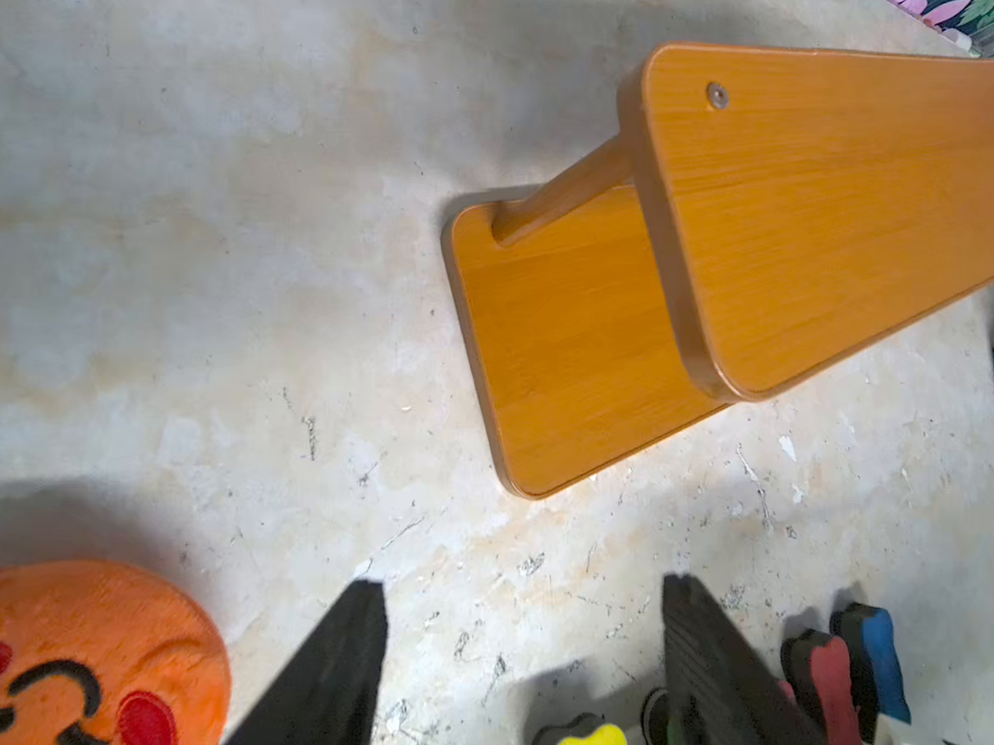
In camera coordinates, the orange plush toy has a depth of 14 centimeters.
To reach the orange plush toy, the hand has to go left.
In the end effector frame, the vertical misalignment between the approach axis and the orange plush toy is 5 centimeters down.
